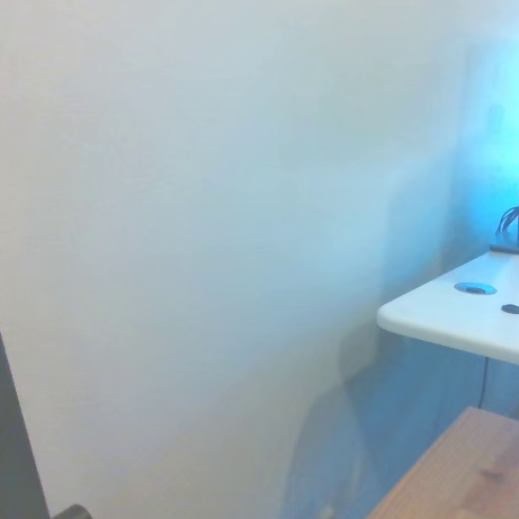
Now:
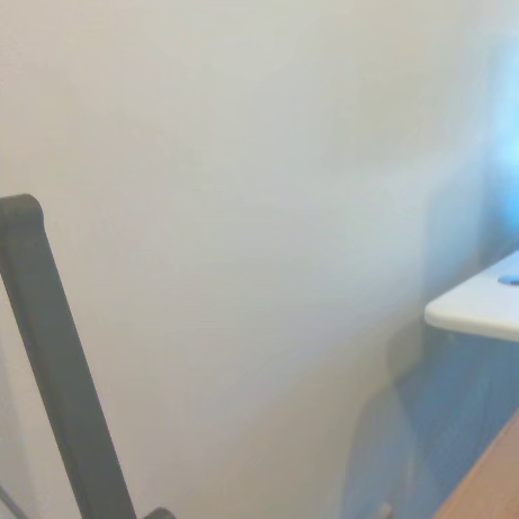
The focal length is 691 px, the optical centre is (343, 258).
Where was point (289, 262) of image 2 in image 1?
[241, 258]
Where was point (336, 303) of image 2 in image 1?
[288, 300]
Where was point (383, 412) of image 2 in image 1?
[331, 411]
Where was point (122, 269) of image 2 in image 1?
[58, 258]
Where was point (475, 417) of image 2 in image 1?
[427, 418]
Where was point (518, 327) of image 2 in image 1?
[467, 336]
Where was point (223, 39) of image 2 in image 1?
[182, 29]
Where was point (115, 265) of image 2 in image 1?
[51, 253]
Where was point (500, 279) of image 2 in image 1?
[456, 286]
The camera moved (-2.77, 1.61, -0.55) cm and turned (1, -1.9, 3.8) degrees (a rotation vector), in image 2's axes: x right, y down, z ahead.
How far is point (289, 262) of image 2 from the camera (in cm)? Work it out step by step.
In image 1: (241, 258)
Lens distortion: small
With the camera's turn undone = (241, 258) rotated by (-1, 1.9, -3.8) degrees = (265, 276)
Shift in x = 265 - 289 = -24 px
Pixels from centre = 265 - 343 = -78 px
Depth = (focal length * move right - pixels from centre * move ahead) / shift = (691 * (-2.77) - (-78) * (-0.55)) / (-24) = (-1914.07 - 42.9) / (-24) = -1956.97 / (-24) = 81.5 cm
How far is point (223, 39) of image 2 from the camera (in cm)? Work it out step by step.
In image 1: (182, 29)
Lens distortion: small
With the camera's turn undone = (182, 29) rotated by (-1, 1.9, -3.8) degrees = (193, 54)
Shift in x = 193 - 223 = -30 px
Pixels from centre = 193 - 343 = -150 px
Depth = (focal length * move right - pixels from centre * move ahead) / shift = (691 * (-2.77) - (-150) * (-0.55)) / (-30) = (-1914.07 - 82.5) / (-30) = -1996.57 / (-30) = 66.6 cm
